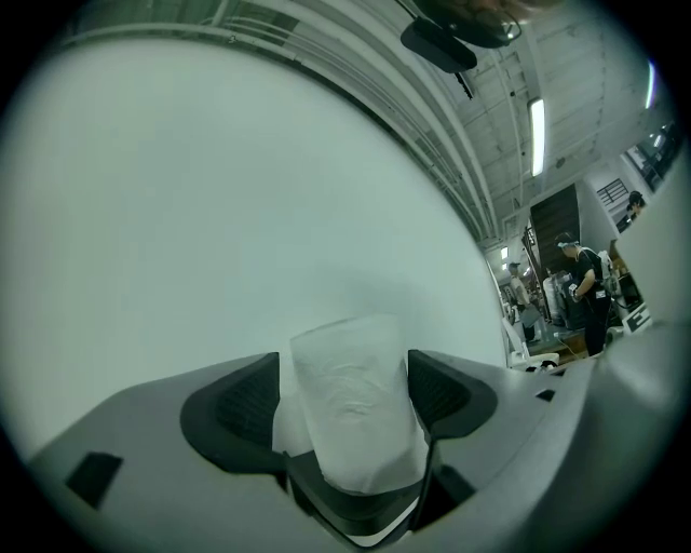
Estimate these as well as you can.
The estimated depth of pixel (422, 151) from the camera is 1185 mm.
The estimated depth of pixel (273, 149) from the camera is 207 mm.
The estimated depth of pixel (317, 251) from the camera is 197 mm.
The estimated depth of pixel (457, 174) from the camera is 1532 mm.
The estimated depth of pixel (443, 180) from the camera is 1487 mm.
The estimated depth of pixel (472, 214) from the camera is 2148 mm.
